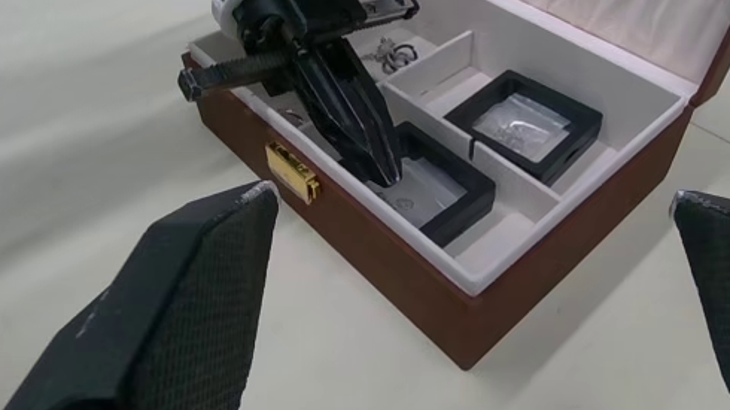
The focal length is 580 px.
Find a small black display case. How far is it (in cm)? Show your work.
Position in the image: (541, 130)
Endpoints: (481, 89), (580, 153)
Size in the image = sqrt((580 - 481)^2 + (153 - 89)^2) = 118 px
True size: about 7.0 cm
Depth = focal length * true size / size in the image = 580 * 7.0 / 118 = 34.4 cm
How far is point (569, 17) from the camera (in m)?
0.349
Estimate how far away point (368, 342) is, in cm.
25.8
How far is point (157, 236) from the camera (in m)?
0.074
